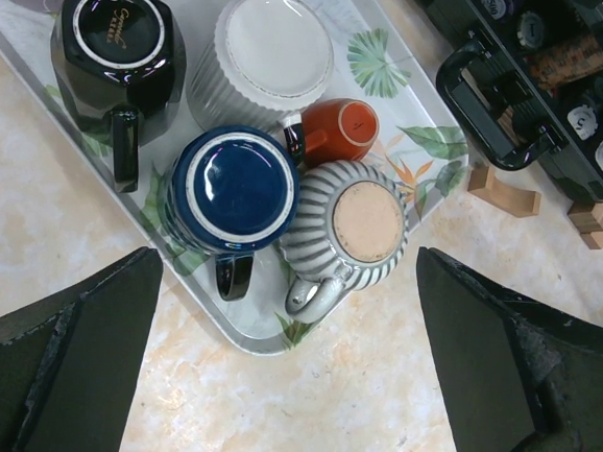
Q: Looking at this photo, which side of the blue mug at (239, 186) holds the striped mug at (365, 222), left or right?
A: right
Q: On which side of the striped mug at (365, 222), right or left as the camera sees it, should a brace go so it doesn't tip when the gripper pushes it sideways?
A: right
